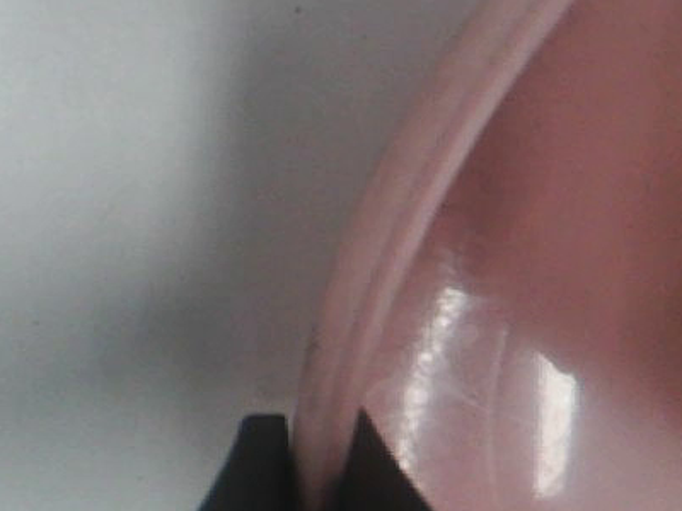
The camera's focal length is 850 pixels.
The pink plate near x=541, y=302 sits 5 in from the camera.
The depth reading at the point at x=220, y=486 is 4 in.
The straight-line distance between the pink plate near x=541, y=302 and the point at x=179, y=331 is 2 in.
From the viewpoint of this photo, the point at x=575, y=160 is 5 in away.
